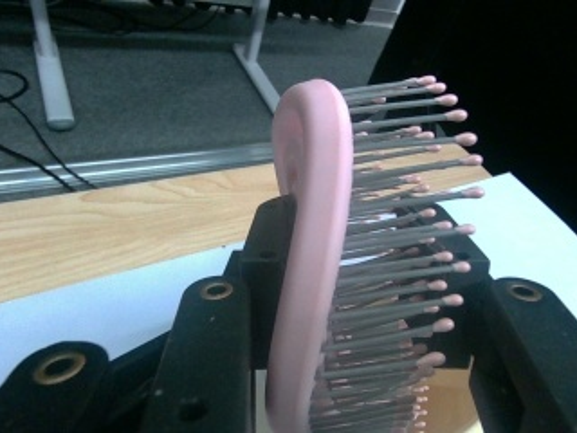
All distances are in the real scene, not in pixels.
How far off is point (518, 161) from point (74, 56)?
1525 mm

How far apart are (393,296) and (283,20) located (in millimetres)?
2324

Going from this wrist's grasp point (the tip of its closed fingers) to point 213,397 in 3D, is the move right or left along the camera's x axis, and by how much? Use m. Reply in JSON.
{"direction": "left", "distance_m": 0.026}

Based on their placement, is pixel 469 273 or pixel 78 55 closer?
pixel 469 273

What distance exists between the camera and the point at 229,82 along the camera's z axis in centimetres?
160.1

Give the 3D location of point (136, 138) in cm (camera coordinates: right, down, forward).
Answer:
(-47.7, -24.7, 125.7)

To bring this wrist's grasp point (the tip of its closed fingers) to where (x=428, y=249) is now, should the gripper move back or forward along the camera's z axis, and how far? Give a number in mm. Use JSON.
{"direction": "back", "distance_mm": 31}

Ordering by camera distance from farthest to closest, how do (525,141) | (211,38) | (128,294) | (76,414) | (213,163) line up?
(211,38) > (213,163) > (525,141) > (128,294) > (76,414)

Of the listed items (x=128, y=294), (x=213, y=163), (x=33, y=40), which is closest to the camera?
(x=128, y=294)

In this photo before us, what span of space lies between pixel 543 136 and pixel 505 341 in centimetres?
110.4

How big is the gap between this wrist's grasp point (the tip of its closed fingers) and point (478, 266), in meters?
0.042

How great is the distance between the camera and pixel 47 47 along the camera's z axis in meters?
1.316

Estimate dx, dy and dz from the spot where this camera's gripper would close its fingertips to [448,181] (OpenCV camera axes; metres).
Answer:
(0.181, -0.051, 0.358)

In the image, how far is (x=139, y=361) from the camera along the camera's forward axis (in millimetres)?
66

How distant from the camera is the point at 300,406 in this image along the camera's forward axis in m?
0.066

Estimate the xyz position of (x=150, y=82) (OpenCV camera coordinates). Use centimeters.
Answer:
(-50.5, -49.4, 146.6)

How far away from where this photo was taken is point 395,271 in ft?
0.257

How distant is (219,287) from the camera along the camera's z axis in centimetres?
7.6

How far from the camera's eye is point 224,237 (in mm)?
332

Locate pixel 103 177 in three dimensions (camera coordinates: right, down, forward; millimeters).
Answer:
(-516, -109, 1124)

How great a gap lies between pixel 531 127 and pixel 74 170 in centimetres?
123.6

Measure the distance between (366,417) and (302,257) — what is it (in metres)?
0.047

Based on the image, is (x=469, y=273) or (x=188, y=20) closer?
(x=469, y=273)

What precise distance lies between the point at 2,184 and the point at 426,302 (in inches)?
47.82

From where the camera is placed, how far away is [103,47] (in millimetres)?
1536

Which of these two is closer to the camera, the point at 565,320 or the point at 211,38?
the point at 565,320

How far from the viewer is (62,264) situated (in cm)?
28.3
